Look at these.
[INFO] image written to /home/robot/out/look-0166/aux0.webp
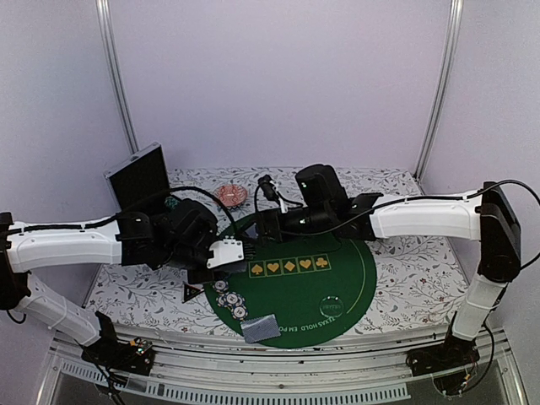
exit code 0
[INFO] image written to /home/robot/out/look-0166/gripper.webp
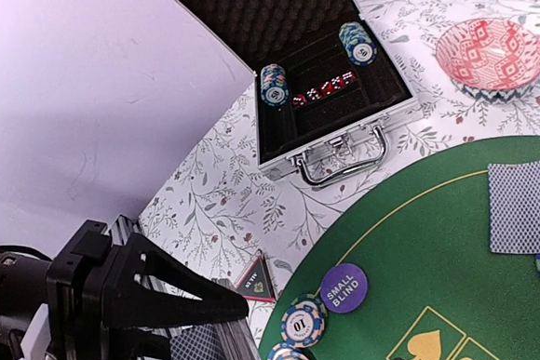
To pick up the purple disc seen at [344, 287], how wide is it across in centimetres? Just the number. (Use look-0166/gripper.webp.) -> 4.8
